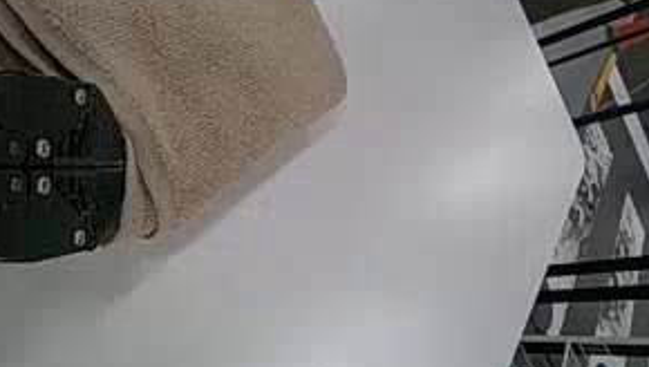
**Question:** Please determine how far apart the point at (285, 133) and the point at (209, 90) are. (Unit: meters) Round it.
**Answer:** 0.05m.

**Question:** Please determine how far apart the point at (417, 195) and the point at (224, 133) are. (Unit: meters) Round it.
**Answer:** 0.21m.

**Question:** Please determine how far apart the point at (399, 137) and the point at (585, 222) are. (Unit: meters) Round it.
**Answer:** 3.30m.

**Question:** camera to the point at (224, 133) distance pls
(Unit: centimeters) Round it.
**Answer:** 23cm.

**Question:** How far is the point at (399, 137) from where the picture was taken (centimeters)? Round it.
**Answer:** 40cm.

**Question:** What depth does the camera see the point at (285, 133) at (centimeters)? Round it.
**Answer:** 27cm.

